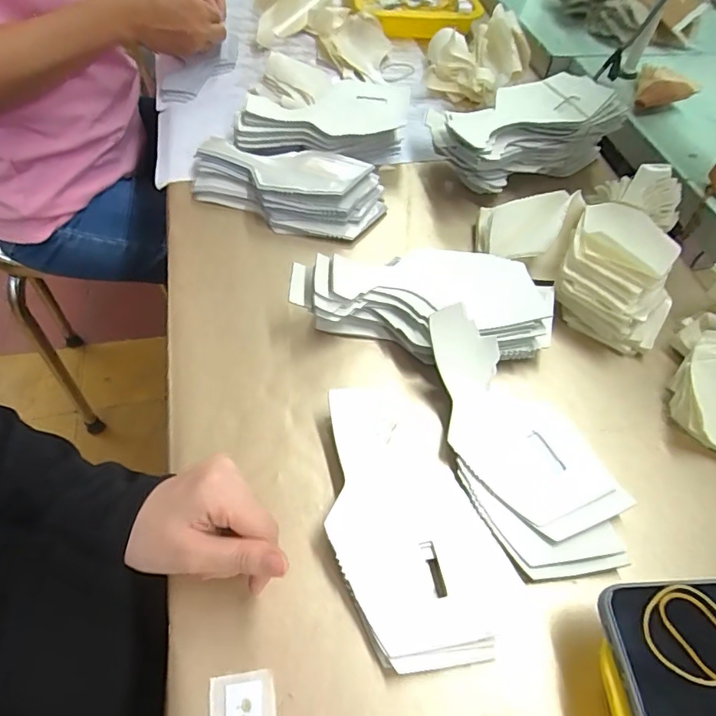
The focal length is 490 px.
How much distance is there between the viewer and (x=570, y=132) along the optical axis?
50.7 centimetres

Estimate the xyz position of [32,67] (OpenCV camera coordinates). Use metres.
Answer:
(-0.336, -0.301, 0.509)

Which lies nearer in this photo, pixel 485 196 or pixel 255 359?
pixel 255 359

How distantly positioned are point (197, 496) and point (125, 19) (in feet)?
1.854

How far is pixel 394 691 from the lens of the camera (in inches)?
11.41

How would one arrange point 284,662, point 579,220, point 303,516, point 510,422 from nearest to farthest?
point 284,662 < point 303,516 < point 510,422 < point 579,220

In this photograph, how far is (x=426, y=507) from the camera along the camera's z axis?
0.353 metres

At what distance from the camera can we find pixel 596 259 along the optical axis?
42.3 centimetres

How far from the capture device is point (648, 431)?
404 mm

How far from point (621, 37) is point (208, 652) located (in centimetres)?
86.5

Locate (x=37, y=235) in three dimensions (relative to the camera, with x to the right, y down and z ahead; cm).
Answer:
(-43.0, -16.4, 66.0)

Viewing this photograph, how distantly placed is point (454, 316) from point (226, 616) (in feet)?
0.860

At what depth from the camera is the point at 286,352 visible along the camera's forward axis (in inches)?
16.69

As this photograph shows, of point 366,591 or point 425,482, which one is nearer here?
point 366,591

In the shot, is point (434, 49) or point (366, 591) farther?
point (434, 49)

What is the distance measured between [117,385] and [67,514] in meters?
0.968

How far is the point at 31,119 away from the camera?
0.592 m

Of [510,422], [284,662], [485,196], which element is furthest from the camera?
[485,196]

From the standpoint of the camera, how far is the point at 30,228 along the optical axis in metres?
0.650

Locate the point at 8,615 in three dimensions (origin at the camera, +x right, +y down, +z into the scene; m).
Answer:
(-0.247, 0.182, 0.349)

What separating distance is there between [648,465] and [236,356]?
0.343 meters

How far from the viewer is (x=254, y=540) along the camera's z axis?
0.927 feet

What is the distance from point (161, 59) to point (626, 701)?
810 mm
